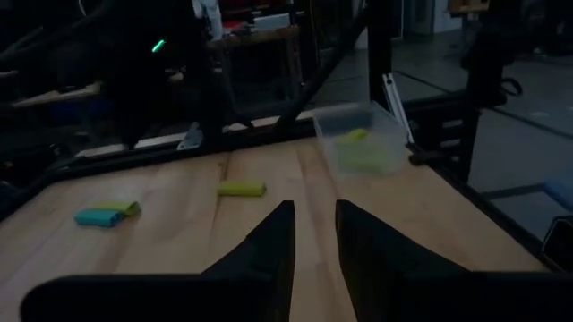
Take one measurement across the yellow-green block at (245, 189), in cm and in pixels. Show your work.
Physical span ≈ 7.9 cm
Edges: (217, 188), (265, 190)
Span in the image = sqrt((265 - 217)^2 + (190 - 188)^2) = 48 px
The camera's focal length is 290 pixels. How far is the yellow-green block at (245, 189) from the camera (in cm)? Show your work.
Depth = focal length * physical span / span in the image = 290 * 7.9 / 48 = 47.7 cm
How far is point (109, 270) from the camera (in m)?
0.348
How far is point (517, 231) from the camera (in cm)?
30.8
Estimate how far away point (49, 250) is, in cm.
40.2
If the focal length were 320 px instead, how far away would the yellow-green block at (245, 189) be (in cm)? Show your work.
Depth = focal length * physical span / span in the image = 320 * 7.9 / 48 = 52.7 cm
